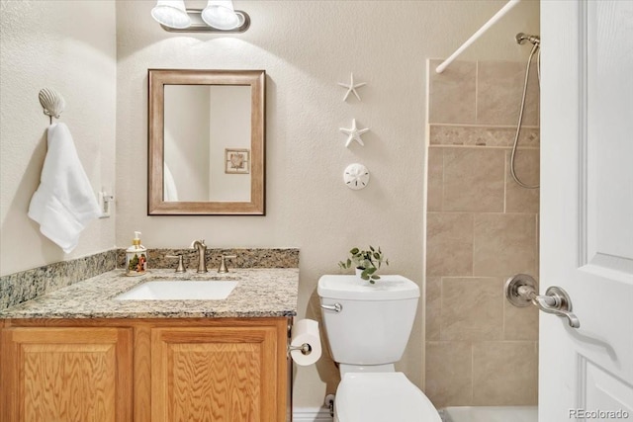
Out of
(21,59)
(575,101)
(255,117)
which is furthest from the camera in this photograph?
(255,117)

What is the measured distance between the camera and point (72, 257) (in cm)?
157

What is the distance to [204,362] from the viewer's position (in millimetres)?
1163

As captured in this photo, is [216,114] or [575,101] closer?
[575,101]

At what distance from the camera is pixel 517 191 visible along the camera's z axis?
1.97m

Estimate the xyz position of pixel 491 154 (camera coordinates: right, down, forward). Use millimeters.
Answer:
(899, -290, 1965)

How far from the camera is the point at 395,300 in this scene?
1.68 metres

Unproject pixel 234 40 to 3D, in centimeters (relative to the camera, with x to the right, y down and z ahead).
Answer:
(-42, -88, 196)

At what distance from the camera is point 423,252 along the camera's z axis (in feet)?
6.49

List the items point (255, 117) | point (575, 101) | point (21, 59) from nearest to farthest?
point (575, 101) < point (21, 59) < point (255, 117)

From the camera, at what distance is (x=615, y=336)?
2.06 feet

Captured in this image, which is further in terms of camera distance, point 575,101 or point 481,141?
point 481,141

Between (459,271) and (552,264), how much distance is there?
119 cm

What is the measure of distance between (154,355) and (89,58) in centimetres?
134

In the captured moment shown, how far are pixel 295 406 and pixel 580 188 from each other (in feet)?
5.72

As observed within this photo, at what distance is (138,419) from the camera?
116cm

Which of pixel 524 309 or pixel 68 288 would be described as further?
pixel 524 309

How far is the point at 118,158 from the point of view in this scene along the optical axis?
1.95 meters

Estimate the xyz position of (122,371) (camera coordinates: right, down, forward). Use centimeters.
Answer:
(-59, 49, 116)

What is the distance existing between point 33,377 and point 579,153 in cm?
153

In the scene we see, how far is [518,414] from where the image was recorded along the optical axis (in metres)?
1.93

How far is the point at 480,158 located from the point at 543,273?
1231mm

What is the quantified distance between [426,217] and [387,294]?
0.51 metres
